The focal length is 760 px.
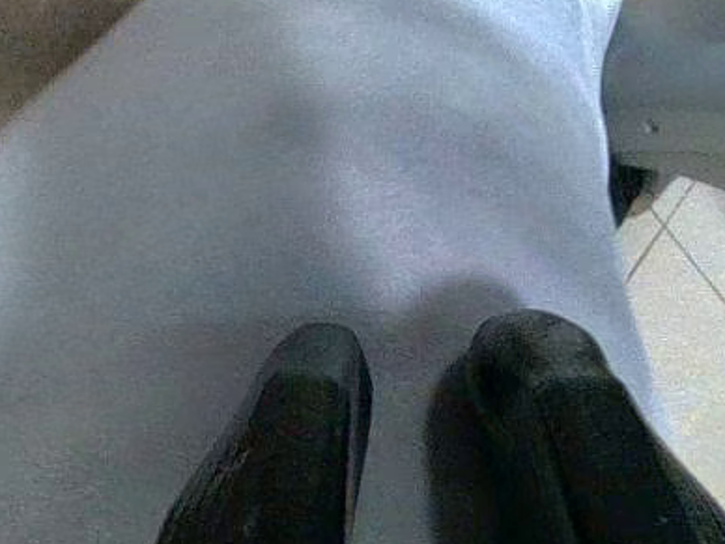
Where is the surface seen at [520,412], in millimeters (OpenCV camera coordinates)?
(16, 14, 77)

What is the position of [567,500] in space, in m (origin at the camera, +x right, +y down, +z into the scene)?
(0.017, 0.019, 0.063)

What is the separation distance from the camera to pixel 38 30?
237 millimetres

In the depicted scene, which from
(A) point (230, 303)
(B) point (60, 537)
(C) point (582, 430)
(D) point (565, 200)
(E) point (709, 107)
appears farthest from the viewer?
(E) point (709, 107)

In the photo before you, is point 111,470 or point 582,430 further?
point 111,470

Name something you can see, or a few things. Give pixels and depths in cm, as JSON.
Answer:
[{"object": "pillow", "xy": [223, 157], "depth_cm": 13.3}]

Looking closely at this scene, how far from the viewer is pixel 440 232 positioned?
0.124 metres

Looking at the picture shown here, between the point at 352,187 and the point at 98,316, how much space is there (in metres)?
0.045

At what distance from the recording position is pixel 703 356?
808mm

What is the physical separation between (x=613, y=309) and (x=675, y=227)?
0.722 meters

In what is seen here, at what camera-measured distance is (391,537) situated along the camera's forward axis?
0.090 m

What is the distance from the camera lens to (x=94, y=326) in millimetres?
115

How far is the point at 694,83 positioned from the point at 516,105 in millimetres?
176

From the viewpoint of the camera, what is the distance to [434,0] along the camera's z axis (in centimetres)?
18.8

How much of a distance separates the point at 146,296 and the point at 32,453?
28 millimetres

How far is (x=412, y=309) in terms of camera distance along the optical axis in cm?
11.2

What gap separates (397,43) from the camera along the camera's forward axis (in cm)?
16.1

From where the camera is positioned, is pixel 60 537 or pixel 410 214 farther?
pixel 410 214
